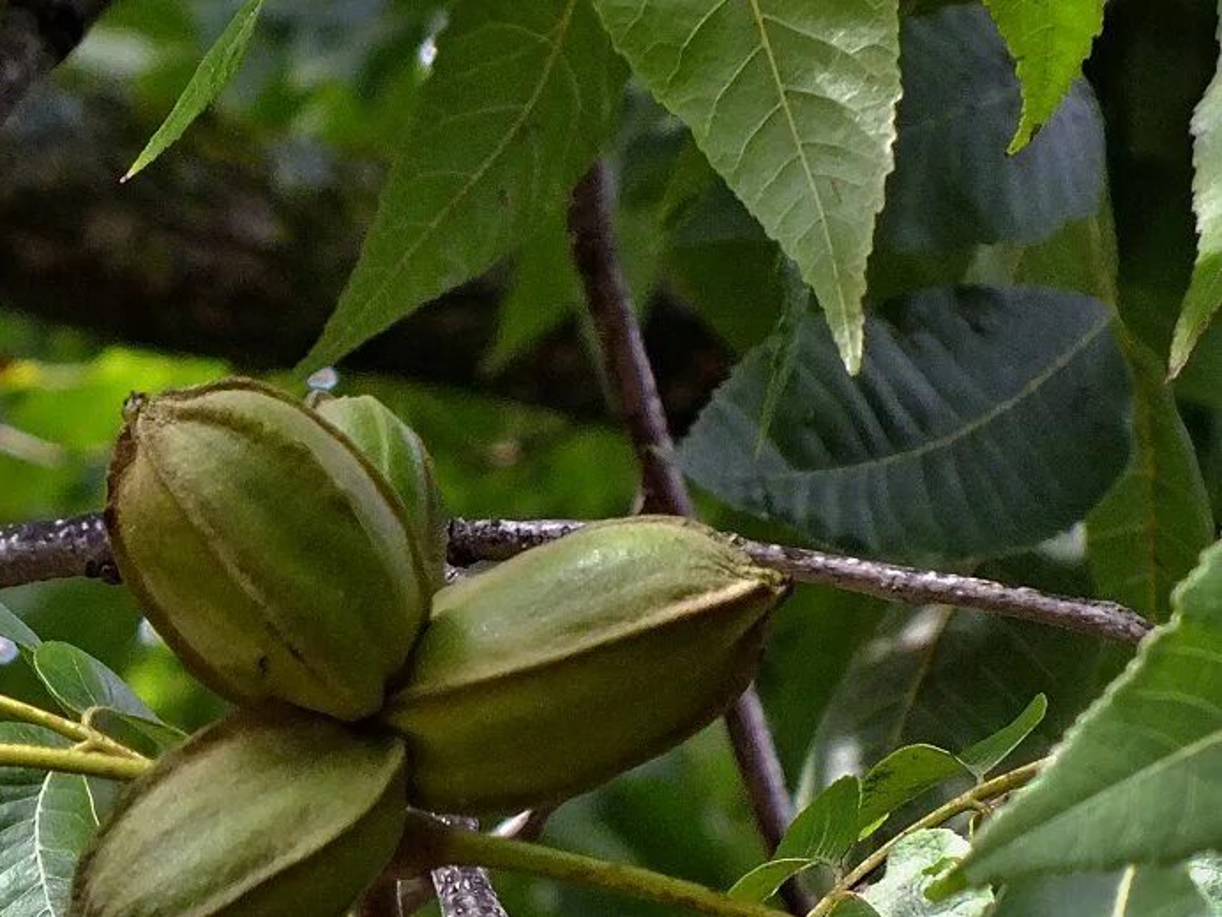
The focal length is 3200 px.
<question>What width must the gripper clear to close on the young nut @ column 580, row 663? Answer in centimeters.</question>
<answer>2.4 centimeters wide.</answer>
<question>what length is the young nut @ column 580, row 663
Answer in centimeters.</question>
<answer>Roughly 4.0 centimeters at its longest.</answer>
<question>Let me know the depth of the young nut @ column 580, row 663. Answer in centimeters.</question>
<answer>Maybe 31.5 centimeters.</answer>
